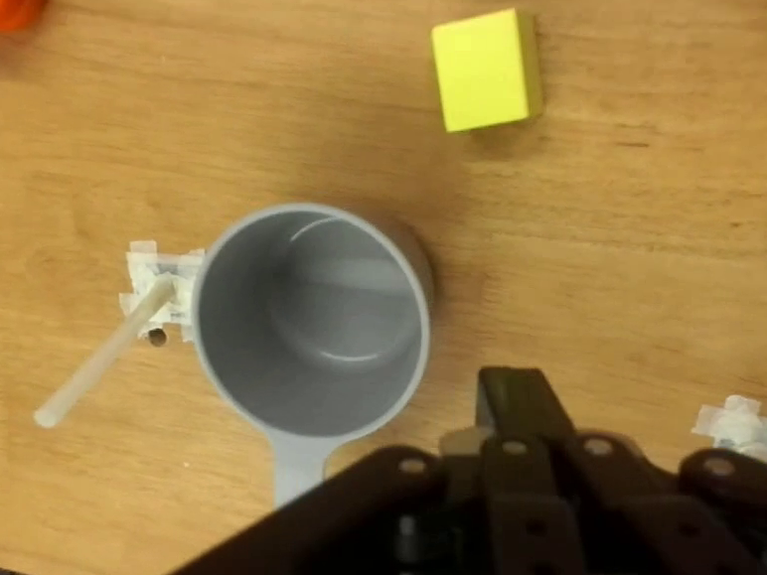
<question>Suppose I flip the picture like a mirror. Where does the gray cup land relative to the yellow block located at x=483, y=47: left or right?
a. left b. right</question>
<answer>b.</answer>
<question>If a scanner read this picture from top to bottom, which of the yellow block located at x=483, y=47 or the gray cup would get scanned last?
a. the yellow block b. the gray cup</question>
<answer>b.</answer>
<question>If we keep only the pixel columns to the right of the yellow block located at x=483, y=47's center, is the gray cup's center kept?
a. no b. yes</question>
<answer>a.</answer>
